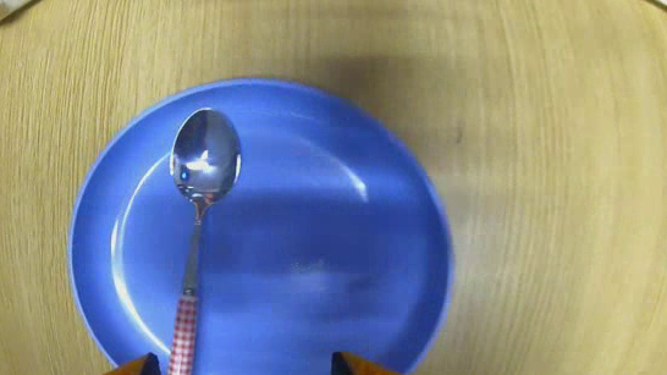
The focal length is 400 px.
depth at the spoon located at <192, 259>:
0.204 metres.
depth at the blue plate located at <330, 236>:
0.206 metres.
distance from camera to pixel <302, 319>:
0.208 metres.
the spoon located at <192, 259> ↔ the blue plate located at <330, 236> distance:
0.076 metres.
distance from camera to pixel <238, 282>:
0.210 metres.
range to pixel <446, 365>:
0.211 metres.
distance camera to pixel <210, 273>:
0.210 metres.
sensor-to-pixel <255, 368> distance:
0.207 metres.
